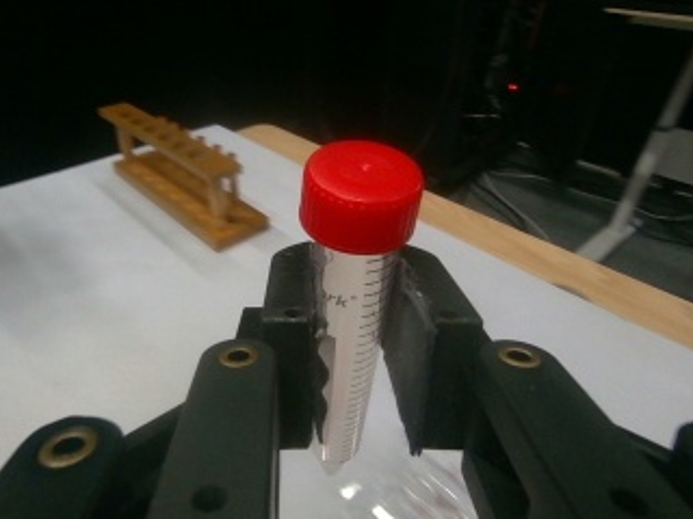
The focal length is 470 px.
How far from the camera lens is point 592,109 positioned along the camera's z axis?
1.53 metres

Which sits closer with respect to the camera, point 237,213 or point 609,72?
point 237,213

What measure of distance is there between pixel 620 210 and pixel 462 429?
5.832ft

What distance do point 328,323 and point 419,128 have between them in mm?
1639

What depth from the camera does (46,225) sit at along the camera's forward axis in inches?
18.72

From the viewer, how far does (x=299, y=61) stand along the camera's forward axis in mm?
1685

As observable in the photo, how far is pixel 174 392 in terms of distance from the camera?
0.32 meters

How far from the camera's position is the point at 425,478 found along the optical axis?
28.6cm

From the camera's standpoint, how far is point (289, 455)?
29.1cm

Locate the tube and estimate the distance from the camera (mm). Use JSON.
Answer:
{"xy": [349, 357], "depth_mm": 93}

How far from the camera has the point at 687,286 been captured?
1489mm

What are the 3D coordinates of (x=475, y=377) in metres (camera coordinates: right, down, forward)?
(0.019, 0.018, 0.073)

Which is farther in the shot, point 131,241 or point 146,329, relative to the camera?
point 131,241

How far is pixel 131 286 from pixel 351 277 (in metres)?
0.38

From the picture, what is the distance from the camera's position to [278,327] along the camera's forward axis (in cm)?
7.3

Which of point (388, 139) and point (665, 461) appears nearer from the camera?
point (665, 461)

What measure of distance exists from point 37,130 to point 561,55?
1.76 m

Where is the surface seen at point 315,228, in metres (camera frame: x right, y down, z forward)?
(-0.005, -0.005, 0.079)

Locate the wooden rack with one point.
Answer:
(185, 171)
